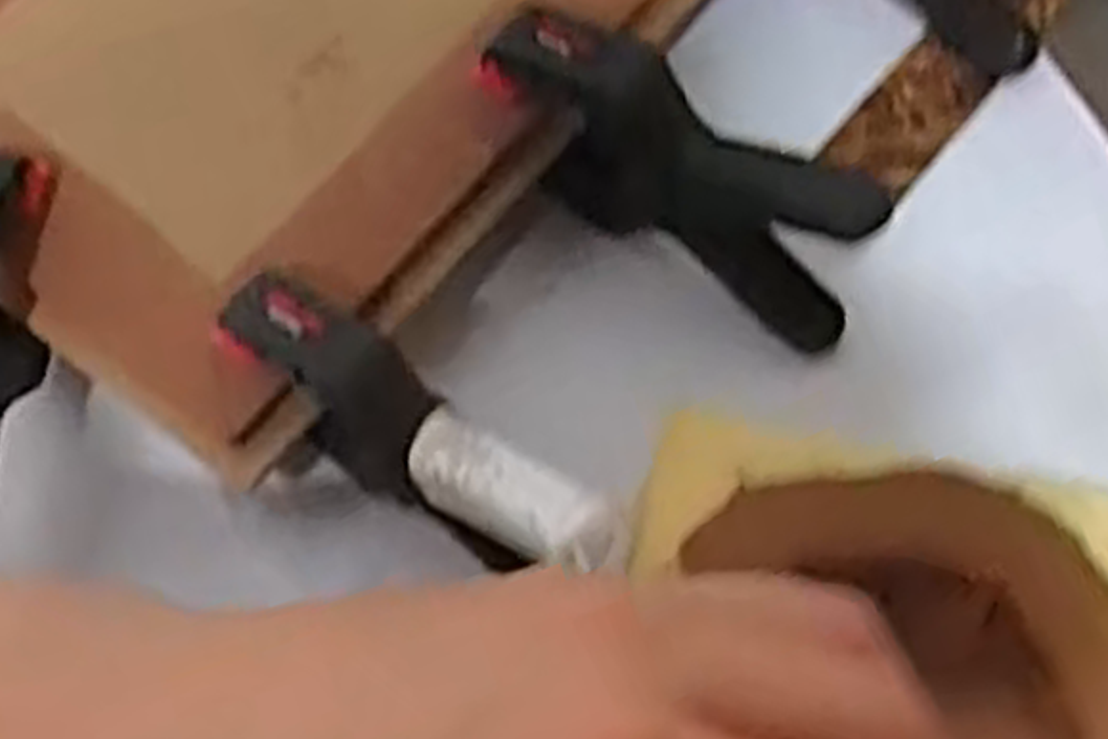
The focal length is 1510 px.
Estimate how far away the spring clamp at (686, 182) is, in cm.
37.6
